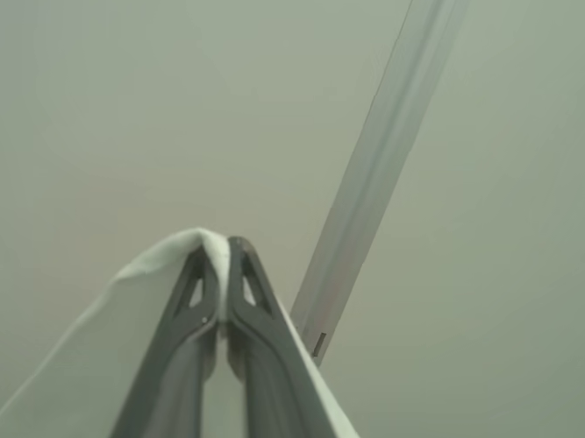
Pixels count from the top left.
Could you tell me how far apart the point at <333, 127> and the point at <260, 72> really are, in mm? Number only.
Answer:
106
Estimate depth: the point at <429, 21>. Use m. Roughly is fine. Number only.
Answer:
0.52
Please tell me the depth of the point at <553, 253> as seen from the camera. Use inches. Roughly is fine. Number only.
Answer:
27
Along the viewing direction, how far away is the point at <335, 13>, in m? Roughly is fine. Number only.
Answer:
0.46
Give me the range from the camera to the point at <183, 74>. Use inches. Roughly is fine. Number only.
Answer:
16
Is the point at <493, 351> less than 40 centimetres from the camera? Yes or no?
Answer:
no
